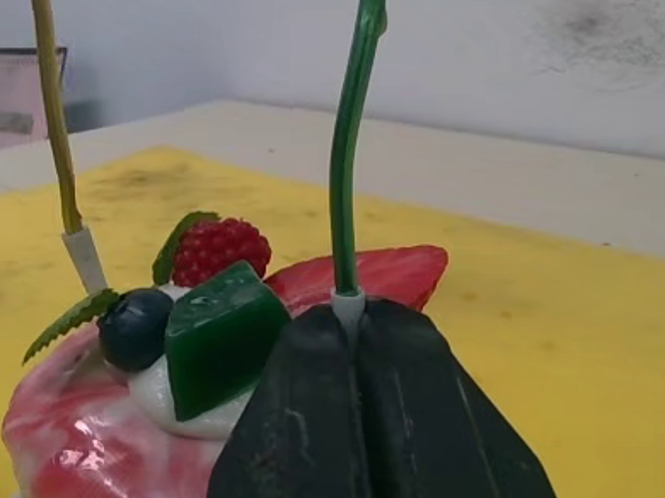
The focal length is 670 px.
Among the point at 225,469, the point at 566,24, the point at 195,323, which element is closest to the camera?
the point at 225,469

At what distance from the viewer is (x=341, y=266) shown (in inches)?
4.14

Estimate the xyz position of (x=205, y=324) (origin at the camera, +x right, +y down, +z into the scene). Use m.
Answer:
(-0.020, 0.012, 0.103)

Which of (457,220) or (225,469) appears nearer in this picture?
(225,469)

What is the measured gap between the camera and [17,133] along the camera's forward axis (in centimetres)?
102.9

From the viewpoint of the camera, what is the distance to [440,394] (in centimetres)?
7.2

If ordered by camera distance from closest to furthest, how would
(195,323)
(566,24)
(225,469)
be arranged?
(225,469), (195,323), (566,24)

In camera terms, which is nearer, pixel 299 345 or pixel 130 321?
pixel 299 345

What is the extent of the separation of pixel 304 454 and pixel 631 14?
59.3cm

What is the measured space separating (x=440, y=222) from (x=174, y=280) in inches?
11.12

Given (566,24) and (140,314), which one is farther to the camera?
(566,24)

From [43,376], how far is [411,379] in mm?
79

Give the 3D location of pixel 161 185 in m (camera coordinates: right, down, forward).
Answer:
(-0.123, -0.046, 0.473)

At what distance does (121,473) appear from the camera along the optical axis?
10.0 centimetres

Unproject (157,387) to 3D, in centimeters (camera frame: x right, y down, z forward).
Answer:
(-2.9, 2.3, 10.7)

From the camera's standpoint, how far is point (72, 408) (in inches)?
4.38

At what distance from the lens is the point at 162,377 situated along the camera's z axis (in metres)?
0.108

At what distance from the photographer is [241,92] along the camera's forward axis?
0.859 metres

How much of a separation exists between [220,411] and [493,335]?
0.629 ft

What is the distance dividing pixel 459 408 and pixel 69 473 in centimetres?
6.6

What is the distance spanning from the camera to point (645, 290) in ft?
1.035

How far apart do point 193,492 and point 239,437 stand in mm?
36

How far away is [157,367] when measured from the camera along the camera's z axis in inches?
4.32
